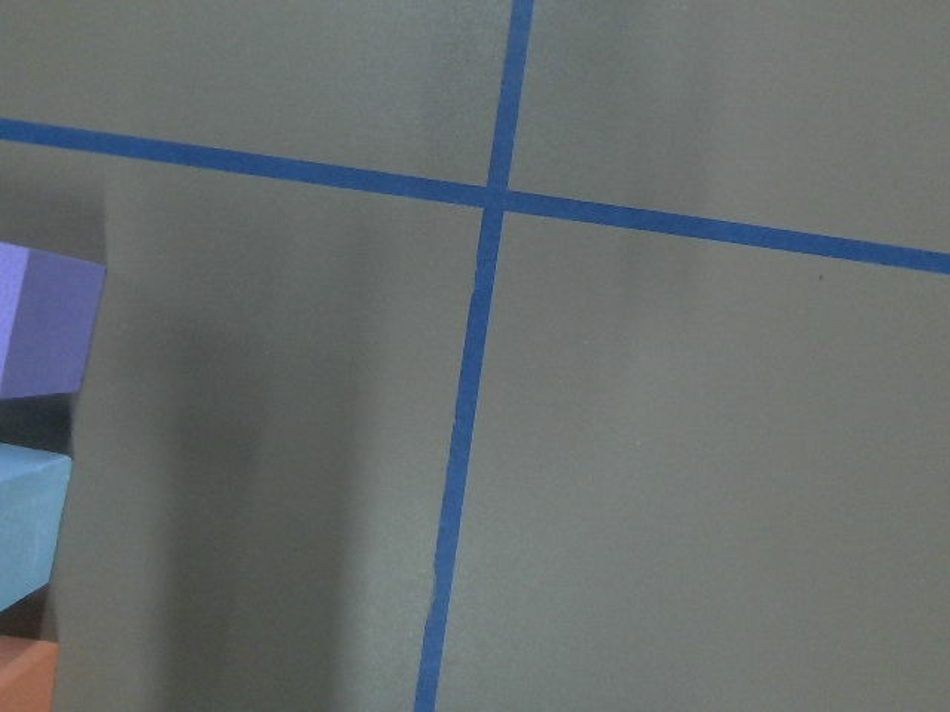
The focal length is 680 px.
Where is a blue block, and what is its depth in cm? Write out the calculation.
Pixel: (30, 519)
Edges: (35, 450), (35, 592)
Size in pixels = 592 - 450 = 142 px
True size ≈ 6.6 cm
Distance = focal length × true size / size in pixels = 680 × 6.6 / 142 = 31.6 cm
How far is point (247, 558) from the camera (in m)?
0.33
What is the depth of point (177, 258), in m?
0.33
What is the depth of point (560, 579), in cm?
33.5
